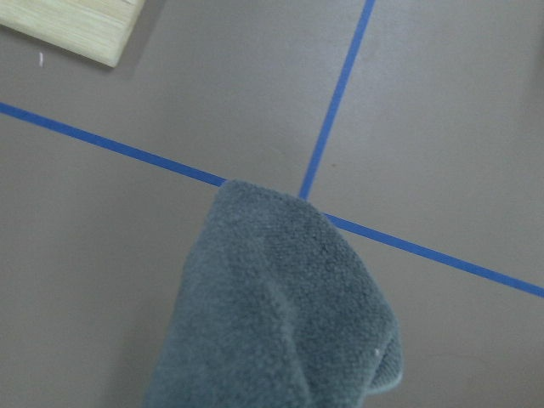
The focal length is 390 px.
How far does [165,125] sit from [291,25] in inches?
6.78

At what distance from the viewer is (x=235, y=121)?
1.341 feet

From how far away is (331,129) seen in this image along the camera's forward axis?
1.372 ft

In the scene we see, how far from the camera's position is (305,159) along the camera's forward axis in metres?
0.413

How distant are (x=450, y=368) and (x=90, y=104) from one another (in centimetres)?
45.9

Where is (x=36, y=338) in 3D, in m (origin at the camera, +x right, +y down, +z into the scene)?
(-0.225, 0.130, 0.373)

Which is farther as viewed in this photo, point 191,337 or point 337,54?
point 337,54

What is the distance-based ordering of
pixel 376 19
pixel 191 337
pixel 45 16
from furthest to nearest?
pixel 376 19, pixel 45 16, pixel 191 337

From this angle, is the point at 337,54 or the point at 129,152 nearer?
the point at 129,152

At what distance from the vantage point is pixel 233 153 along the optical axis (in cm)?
40.6

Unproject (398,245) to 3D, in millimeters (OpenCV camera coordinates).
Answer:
(132, 45, 416)

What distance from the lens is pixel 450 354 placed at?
0.411 m

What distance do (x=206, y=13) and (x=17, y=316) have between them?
1.172ft

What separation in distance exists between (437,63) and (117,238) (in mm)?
388

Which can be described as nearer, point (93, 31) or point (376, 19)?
point (93, 31)

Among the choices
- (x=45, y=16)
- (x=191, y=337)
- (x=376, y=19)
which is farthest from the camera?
(x=376, y=19)

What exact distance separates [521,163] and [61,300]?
0.502 m

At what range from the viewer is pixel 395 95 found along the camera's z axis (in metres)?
0.428

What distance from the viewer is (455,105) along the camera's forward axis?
433mm

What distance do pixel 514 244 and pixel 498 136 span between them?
12.0 cm

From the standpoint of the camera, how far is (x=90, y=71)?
39.9 centimetres

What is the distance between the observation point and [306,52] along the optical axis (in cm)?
42.2

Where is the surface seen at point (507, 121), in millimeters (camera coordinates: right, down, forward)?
(262, -90, 438)
